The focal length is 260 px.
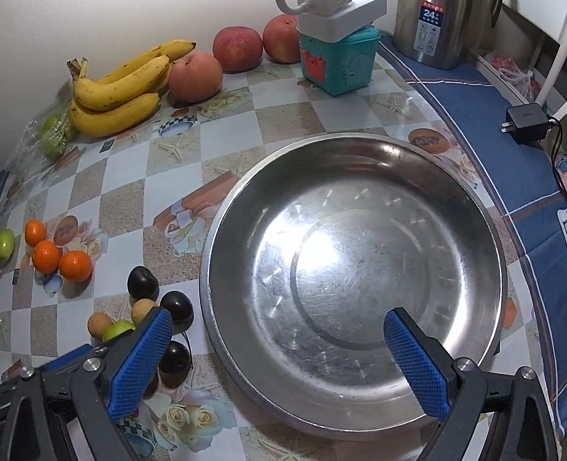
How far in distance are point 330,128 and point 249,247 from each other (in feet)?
0.508

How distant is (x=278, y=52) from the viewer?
30.8cm

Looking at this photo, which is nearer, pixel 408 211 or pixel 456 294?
pixel 456 294

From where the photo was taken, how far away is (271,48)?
30.6 cm

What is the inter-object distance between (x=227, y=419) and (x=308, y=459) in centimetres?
6.8

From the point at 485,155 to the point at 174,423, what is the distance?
16.36 inches

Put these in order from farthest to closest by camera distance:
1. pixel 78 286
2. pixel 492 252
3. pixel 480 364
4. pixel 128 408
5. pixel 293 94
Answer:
pixel 293 94, pixel 78 286, pixel 492 252, pixel 480 364, pixel 128 408

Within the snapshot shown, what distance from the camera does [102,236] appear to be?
230mm

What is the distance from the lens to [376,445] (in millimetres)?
134

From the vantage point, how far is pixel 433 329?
167 millimetres

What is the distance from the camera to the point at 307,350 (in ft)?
0.569

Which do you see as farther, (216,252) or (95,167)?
(95,167)

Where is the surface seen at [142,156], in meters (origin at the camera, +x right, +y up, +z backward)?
(-0.166, 0.089, -0.268)

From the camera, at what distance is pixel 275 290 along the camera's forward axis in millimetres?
194

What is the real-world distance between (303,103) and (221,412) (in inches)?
12.52

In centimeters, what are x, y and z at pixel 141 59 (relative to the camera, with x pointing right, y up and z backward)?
(-20.1, 24.7, -27.5)

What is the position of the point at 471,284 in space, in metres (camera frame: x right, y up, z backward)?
(0.155, -0.043, -0.170)

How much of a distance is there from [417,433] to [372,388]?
2.38 inches

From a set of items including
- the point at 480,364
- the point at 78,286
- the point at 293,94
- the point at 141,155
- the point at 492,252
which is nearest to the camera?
the point at 480,364

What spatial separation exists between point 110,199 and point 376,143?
11.10 inches

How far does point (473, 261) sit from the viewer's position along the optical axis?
0.575 ft

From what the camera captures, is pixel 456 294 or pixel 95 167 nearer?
pixel 456 294

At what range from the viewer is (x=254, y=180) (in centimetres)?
20.2
